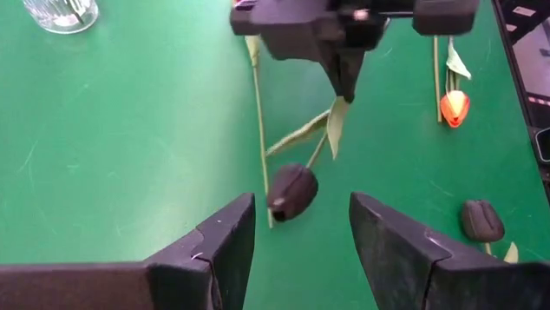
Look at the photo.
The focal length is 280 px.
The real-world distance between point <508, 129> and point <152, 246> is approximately 0.460 m.
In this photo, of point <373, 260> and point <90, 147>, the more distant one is point <90, 147>.
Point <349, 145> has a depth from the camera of 0.321 m.
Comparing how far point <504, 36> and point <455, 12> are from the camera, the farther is point <504, 36>.
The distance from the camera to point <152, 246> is 0.245 m.
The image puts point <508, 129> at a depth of 0.376 m.
